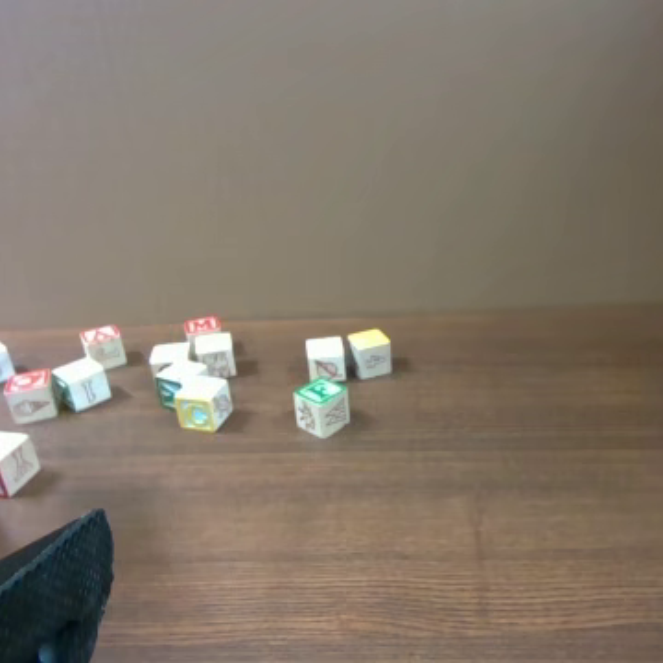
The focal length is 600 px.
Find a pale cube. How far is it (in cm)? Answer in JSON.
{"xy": [30, 398], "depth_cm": 46.2}
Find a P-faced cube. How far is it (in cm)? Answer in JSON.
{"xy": [2, 463], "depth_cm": 37.9}
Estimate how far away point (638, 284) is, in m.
0.64
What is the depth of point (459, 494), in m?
0.38
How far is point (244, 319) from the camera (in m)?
0.64
